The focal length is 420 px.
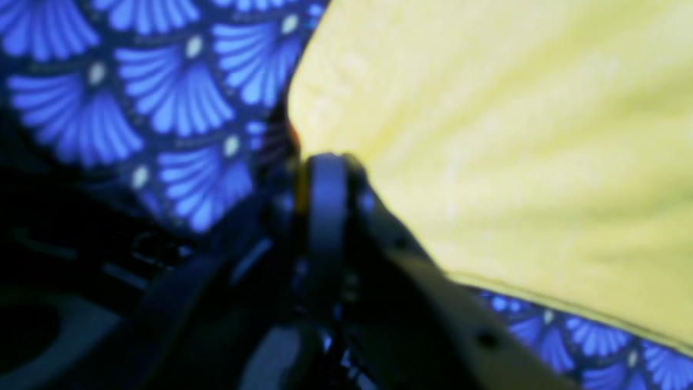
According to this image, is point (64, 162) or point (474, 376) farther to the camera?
point (64, 162)

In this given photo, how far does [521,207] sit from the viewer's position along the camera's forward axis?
5.22 inches

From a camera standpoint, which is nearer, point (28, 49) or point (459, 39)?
point (28, 49)

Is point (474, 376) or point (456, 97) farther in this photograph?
point (456, 97)

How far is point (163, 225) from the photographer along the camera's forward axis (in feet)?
0.37

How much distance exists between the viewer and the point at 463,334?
6.4 cm

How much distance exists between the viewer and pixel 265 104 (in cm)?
11.8

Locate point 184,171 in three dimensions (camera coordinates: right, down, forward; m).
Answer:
(-0.045, -0.007, 0.112)

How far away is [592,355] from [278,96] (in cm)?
13.7

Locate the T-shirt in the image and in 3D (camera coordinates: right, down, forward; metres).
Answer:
[541, 119], at (0.060, -0.023, 0.137)

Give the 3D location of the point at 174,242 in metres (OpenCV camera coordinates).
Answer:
(-0.048, 0.013, 0.113)

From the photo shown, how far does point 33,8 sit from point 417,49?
10.3 centimetres

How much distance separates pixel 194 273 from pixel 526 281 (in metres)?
0.11

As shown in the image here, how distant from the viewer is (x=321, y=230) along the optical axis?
0.10 meters

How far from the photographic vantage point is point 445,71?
5.00 inches

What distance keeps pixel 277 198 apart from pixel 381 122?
0.04 m

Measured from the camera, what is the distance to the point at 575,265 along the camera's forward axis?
141 mm

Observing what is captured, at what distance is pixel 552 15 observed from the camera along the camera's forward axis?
0.14 meters
